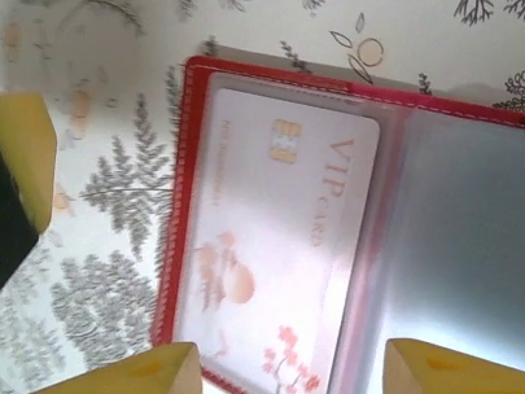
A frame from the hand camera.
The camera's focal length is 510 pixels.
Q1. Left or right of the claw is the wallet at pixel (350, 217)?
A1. Right.

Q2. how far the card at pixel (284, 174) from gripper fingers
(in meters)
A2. 0.062 m.

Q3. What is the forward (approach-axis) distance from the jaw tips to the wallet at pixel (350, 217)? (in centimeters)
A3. 4.9 cm.

